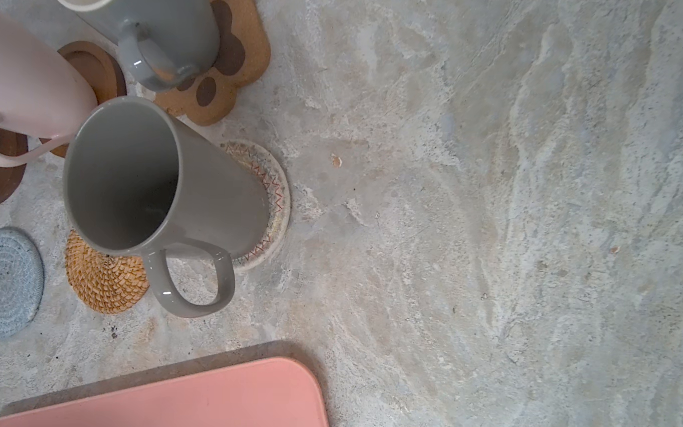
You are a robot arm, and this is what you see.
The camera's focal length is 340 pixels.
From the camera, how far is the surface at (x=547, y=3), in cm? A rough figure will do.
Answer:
The surface at (x=547, y=3) appears at a camera distance of 27 cm.
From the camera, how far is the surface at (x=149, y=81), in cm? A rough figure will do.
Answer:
The surface at (x=149, y=81) appears at a camera distance of 23 cm.
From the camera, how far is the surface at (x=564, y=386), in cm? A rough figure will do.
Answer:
The surface at (x=564, y=386) appears at a camera distance of 23 cm.
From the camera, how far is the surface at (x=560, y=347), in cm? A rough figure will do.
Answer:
The surface at (x=560, y=347) appears at a camera distance of 23 cm.
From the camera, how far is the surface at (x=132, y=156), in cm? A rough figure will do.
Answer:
The surface at (x=132, y=156) appears at a camera distance of 22 cm.
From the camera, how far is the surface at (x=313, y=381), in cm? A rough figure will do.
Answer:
The surface at (x=313, y=381) appears at a camera distance of 25 cm.
